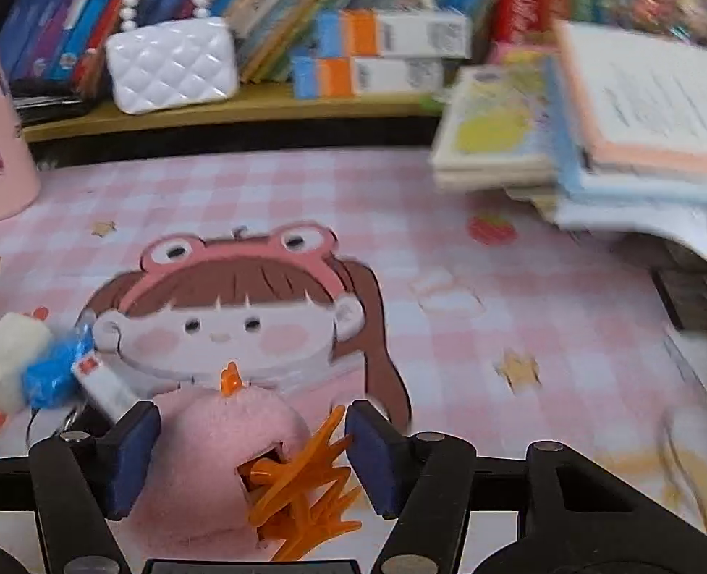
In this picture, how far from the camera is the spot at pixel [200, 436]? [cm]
12.1 cm
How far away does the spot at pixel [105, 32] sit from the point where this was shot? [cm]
47.8 cm
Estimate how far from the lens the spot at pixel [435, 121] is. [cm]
51.4 cm
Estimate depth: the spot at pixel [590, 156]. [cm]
29.8 cm
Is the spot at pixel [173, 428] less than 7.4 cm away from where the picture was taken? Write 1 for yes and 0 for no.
0
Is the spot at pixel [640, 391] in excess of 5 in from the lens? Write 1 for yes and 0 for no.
1
